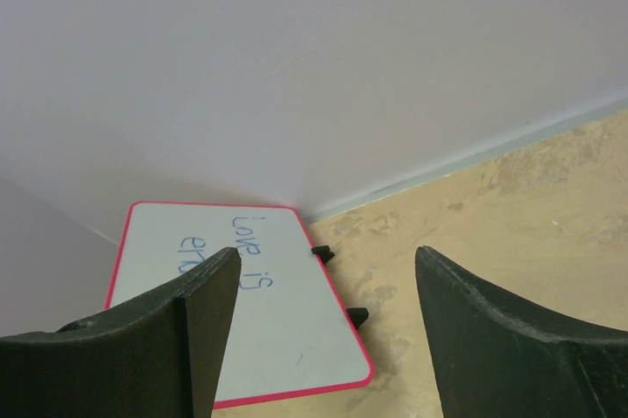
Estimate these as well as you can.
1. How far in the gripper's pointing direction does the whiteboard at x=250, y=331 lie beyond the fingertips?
Looks like 93 mm.
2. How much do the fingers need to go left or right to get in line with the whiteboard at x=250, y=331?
Maybe 94 mm left.
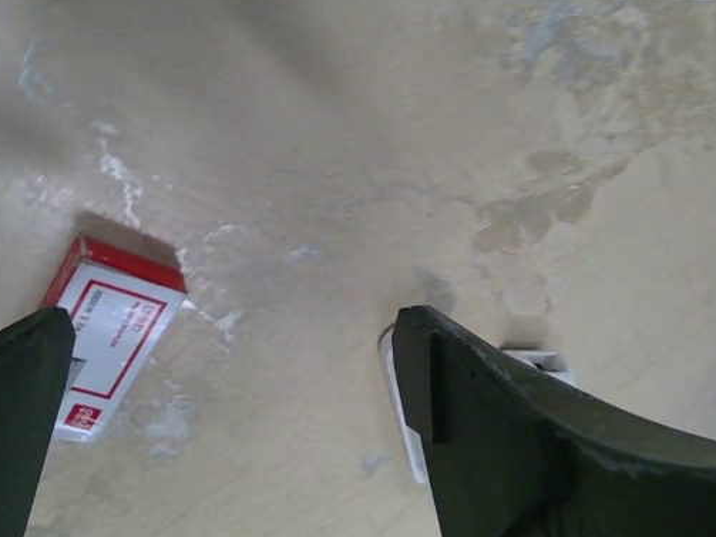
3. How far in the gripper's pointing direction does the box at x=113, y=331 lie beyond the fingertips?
Looks like 24 mm.
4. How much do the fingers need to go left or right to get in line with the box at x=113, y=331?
Maybe 44 mm left.
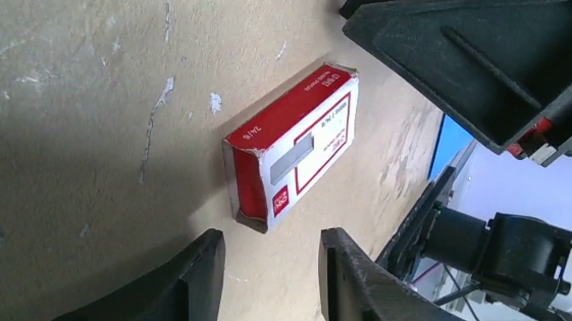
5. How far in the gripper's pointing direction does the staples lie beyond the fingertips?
Looks like 31 mm.
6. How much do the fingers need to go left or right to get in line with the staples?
Maybe 6 mm right.
